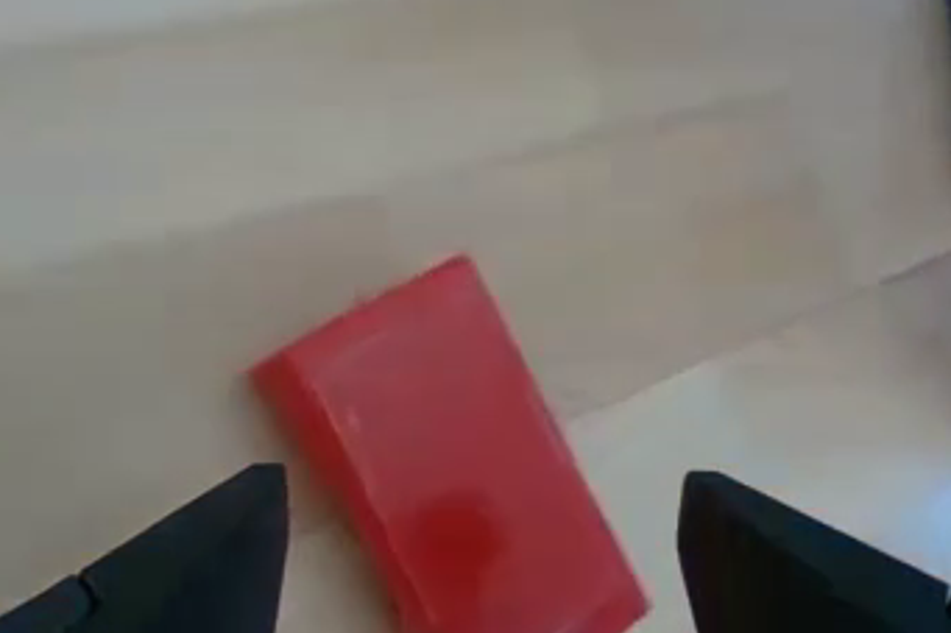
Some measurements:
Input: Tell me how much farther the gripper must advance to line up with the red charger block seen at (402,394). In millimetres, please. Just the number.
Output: 21
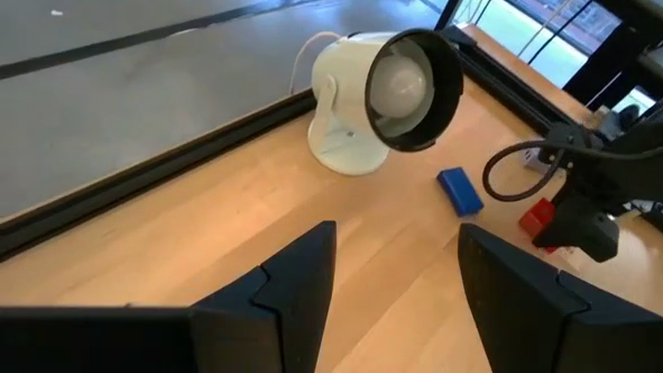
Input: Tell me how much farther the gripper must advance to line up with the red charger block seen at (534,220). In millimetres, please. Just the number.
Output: 315
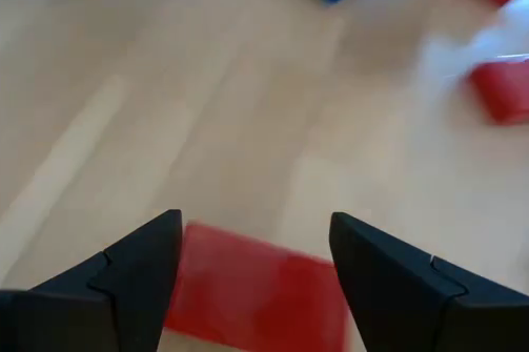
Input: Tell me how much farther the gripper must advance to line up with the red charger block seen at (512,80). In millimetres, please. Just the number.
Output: 86
